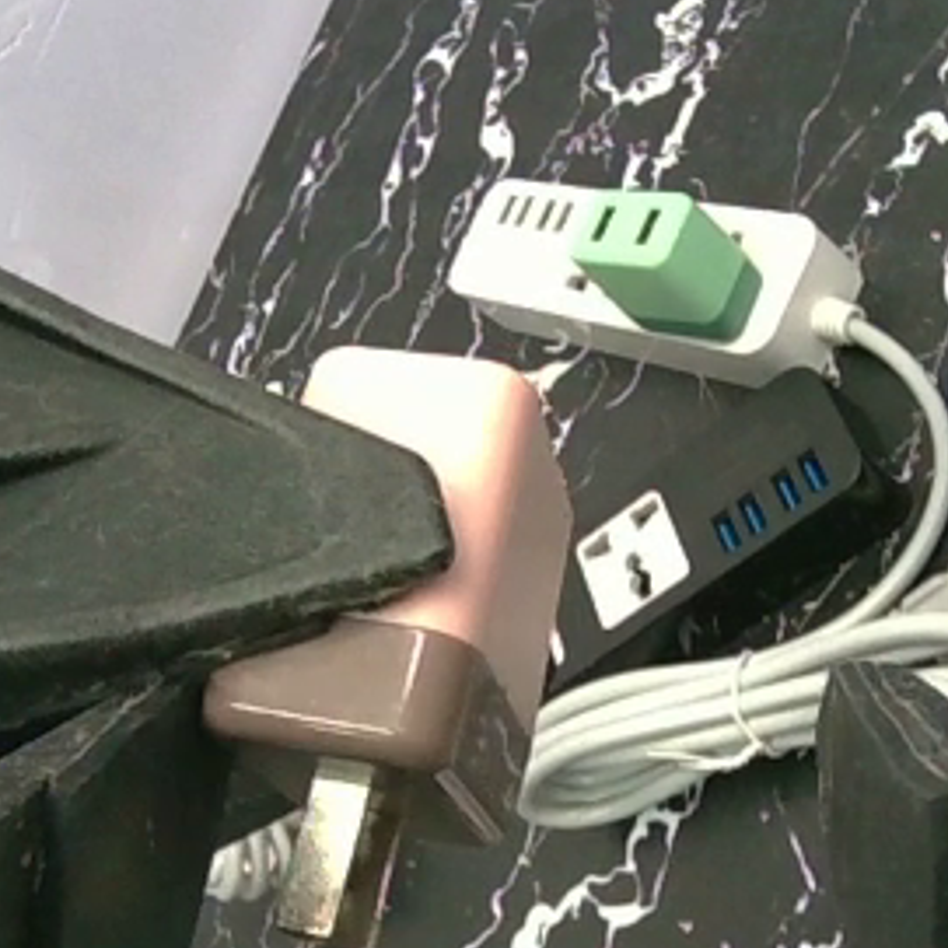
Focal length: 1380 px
- will need to grip the green plug at (652,253), how wide is it
Answer in millimetres.
- The green plug at (652,253): about 57 mm.
- Quick check: how far is the green plug at (652,253) from the black power strip at (778,498)? Answer in millimetres.
- It comes to 79 mm.
- Report the depth value at the black power strip at (778,498). Answer in millimetres.
- 395 mm, roughly.
